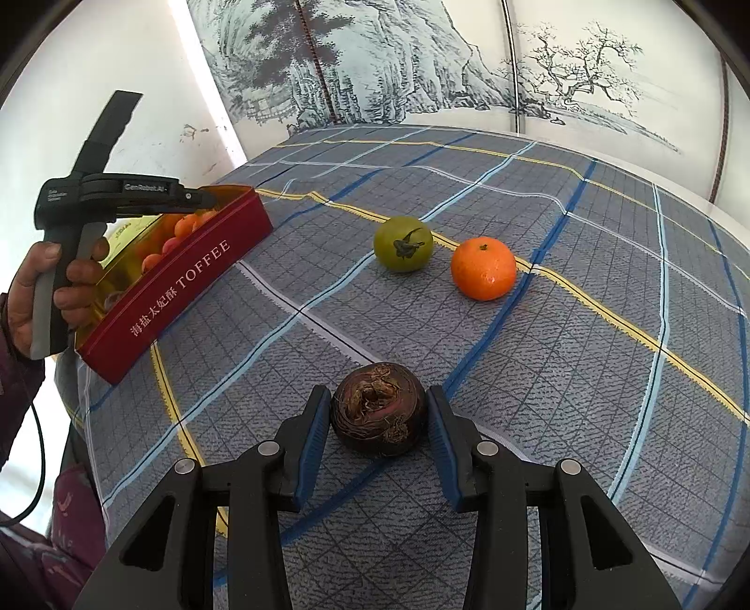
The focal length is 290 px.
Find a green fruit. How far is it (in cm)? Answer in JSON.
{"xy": [403, 244], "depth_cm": 16.6}
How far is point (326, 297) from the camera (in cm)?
18.8
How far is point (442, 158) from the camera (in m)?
0.33
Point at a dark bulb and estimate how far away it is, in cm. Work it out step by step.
Pixel: (378, 408)
Edge pixels: (330, 409), (427, 409)
Size in the image = 427 - 330 = 97 px
Real size ≈ 3.9 cm
Distance = focal length · real size / size in the image = 290 · 3.9 / 97 = 11.7 cm
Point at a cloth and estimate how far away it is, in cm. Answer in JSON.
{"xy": [563, 329], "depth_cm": 13.5}
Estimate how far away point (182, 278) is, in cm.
20.9
